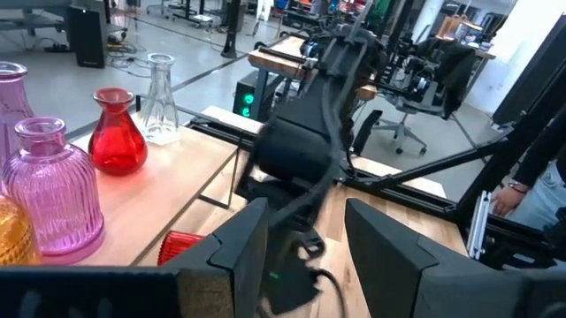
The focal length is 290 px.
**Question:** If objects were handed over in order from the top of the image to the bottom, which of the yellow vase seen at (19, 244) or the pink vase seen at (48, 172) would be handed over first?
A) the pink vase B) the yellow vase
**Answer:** A

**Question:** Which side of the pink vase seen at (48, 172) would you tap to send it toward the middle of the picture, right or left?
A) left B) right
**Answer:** A

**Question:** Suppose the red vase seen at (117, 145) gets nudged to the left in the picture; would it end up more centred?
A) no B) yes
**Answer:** A

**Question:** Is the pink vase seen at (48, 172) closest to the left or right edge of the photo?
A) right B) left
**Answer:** B

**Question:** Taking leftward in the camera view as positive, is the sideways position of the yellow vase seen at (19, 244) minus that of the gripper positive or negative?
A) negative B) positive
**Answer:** B

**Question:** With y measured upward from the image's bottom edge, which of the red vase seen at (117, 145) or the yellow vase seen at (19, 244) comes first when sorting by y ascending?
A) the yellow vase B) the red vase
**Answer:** A

